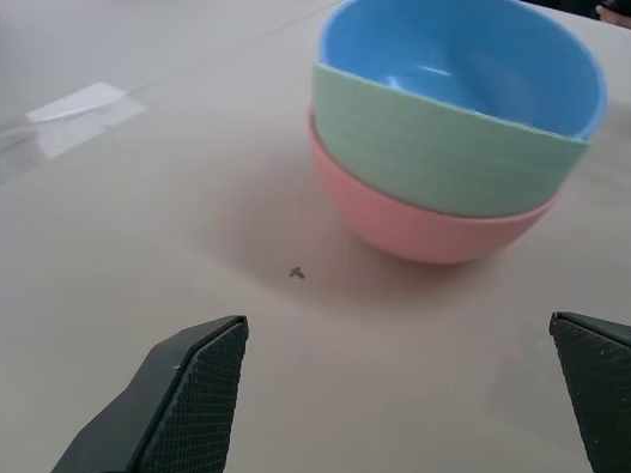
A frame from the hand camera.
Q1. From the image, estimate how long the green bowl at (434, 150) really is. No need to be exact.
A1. ~110 millimetres

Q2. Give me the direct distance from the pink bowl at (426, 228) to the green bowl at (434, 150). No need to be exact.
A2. ~39 millimetres

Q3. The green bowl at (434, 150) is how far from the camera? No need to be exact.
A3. ~183 millimetres

